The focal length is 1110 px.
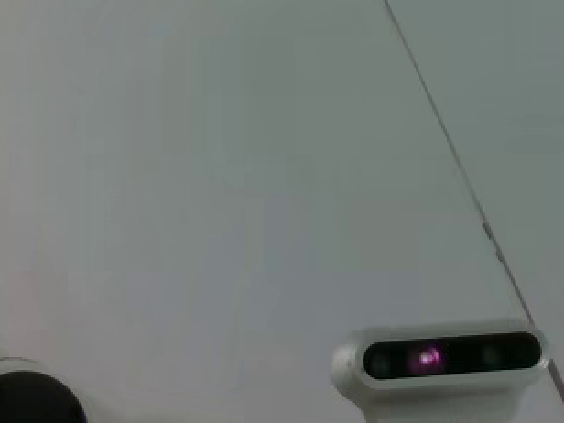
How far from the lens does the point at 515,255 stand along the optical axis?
0.676 meters

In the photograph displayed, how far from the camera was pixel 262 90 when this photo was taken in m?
0.690

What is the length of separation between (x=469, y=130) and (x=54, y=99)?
259mm

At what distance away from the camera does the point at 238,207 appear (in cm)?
68.7

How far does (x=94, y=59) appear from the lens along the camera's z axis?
699 millimetres

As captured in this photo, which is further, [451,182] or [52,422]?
[451,182]

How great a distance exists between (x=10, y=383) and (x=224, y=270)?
0.283m

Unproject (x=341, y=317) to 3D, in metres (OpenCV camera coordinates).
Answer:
(0.036, 0.064, 0.679)

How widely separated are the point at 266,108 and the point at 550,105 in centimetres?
17.7

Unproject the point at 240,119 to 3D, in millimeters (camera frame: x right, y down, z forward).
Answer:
(-26, -57, 690)

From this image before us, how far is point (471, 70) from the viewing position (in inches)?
26.90

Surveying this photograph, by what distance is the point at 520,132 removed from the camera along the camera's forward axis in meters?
0.679

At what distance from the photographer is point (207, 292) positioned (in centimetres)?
68.6

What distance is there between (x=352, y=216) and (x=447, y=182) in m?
0.063

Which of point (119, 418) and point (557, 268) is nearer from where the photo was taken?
point (119, 418)

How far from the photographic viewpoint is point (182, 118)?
2.273ft

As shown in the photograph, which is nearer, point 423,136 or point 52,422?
point 52,422

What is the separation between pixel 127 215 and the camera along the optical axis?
69.2cm

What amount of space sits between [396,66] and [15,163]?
242mm

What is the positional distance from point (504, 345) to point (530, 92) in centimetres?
29.4

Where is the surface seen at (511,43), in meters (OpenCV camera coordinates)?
(0.144, -0.106, 0.682)
